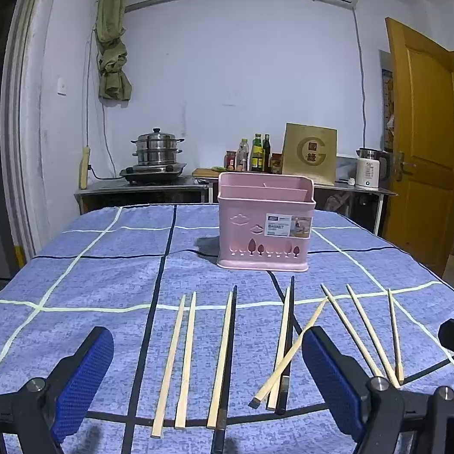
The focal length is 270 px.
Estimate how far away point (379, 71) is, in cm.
130.7
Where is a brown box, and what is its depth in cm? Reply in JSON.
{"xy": [308, 146], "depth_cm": 121.2}
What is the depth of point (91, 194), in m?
1.32
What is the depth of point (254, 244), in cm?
39.8
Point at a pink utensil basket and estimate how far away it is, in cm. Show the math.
Location: (265, 212)
Endpoints: (219, 220), (311, 224)
Apparent size = √((311 − 219)² + (224 − 220)²) = 92 px
Physical size ≈ 13.8 cm
Distance = focal length × physical size / apparent size = 270 × 13.8 / 92 = 40.5 cm
